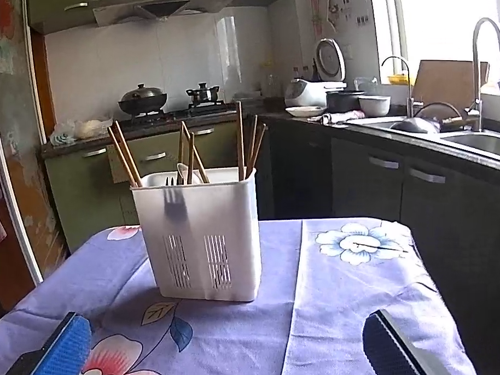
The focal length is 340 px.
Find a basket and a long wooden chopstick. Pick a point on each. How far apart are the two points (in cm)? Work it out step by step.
Basket: at (199, 230), depth ≈ 38.8 cm
Long wooden chopstick: at (135, 176), depth ≈ 39.3 cm
Offset across the image ≈ 10.1 cm
Depth offset = 39.3 − 38.8 = 0.5 cm
Straight-line distance = √(offset across the image² + depth offset²) = √(10.1² + 0.5²) = 10.1 cm
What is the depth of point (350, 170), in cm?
114.6
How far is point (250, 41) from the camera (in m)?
2.367
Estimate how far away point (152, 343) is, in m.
0.367
